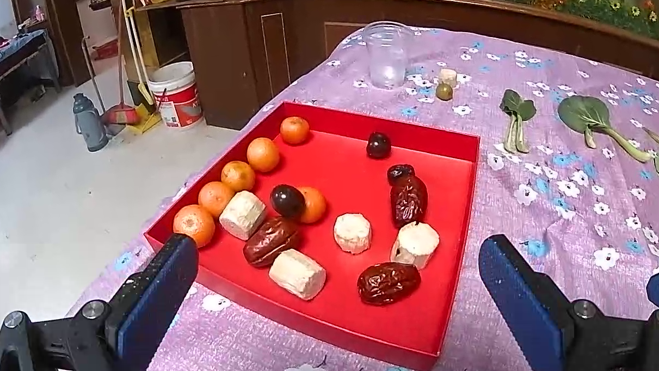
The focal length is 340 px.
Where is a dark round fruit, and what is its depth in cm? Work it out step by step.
Location: (287, 200)
Edges: (271, 193), (304, 209)
Span in the image = sqrt((304 - 271)^2 + (209 - 193)^2) = 37 px
Real span: about 2.9 cm
Distance from the camera = focal length * real span / span in the image = 340 * 2.9 / 37 = 26.6 cm
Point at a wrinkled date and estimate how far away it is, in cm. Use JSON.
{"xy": [383, 284], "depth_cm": 20.9}
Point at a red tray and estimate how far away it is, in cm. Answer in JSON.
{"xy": [405, 333], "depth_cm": 19.5}
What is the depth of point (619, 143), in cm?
34.8
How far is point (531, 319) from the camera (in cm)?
6.7
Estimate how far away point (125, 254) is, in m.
0.242
